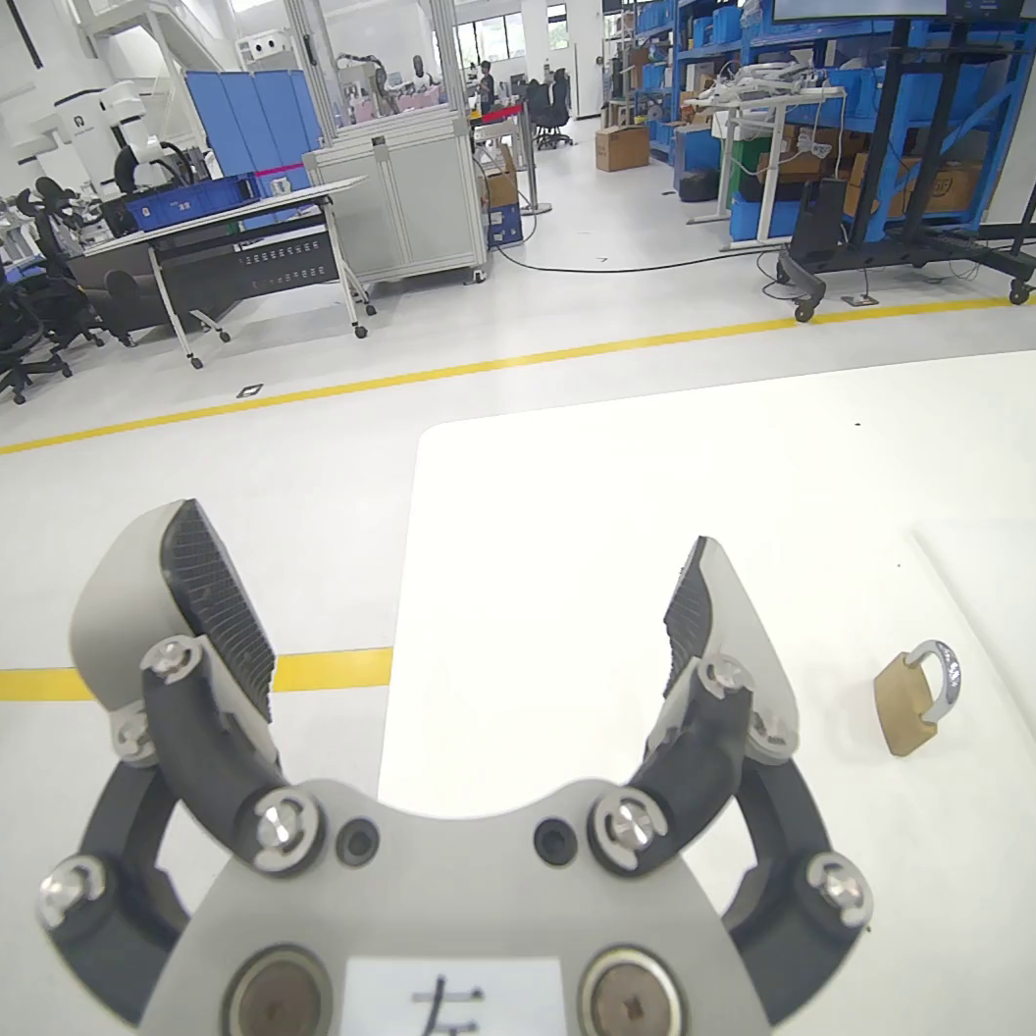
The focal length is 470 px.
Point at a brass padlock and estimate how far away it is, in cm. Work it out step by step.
Pixel: (910, 713)
Edge pixels: (897, 655), (936, 729)
Size in pixels = √((936 - 897)² + (729 - 655)²) = 84 px
Real size ≈ 4.0 cm
Distance = focal length × real size / size in pixels = 470 × 4.0 / 84 = 22.4 cm
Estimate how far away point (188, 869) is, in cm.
88.5
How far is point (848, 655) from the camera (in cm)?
27.6
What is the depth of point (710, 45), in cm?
354.2
